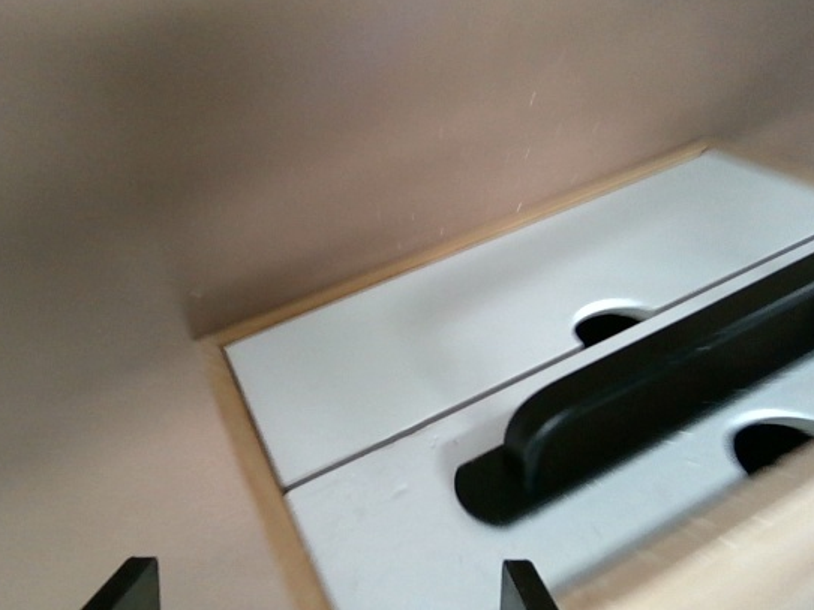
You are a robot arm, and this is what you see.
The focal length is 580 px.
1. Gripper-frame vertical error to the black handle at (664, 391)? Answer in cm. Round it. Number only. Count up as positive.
4
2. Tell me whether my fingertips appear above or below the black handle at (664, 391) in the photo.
below
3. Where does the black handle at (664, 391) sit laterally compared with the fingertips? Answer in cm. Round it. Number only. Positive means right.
13
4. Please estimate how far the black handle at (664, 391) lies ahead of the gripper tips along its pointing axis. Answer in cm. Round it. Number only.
6
